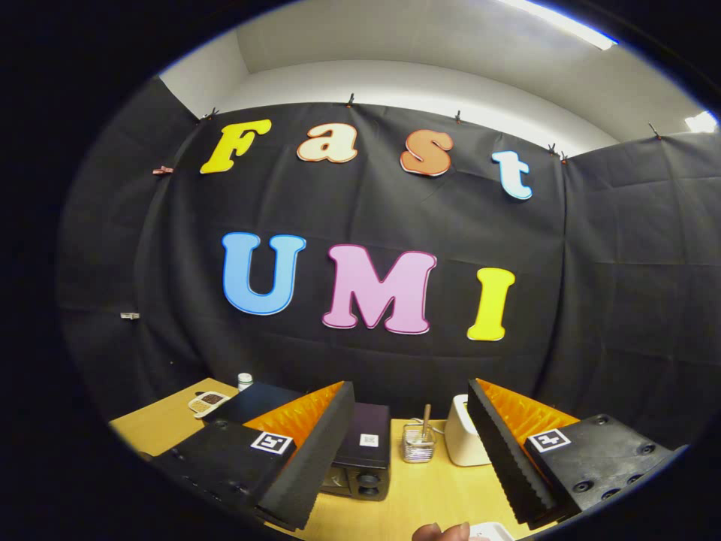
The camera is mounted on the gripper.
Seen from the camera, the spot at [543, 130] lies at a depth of 38.3 inches.
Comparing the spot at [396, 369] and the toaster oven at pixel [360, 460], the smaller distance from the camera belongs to the toaster oven at pixel [360, 460].
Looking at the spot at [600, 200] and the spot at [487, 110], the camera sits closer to the spot at [600, 200].
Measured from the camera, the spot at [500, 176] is 33.7 inches away.
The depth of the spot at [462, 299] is 31.3 inches.
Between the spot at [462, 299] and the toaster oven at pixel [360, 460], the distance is 26.9 inches.
